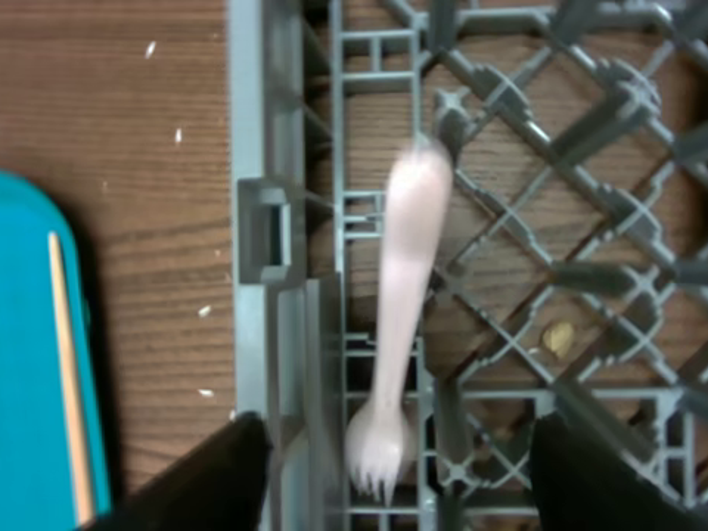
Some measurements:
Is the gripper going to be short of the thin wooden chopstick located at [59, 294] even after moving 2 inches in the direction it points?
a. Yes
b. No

a

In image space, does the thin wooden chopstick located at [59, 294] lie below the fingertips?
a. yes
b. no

b

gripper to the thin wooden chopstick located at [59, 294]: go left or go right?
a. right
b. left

b

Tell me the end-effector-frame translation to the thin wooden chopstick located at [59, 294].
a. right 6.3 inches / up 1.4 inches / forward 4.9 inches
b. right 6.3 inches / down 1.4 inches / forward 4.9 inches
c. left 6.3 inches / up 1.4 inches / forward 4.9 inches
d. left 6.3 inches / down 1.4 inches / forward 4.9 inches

d

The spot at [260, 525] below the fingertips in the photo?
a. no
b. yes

b

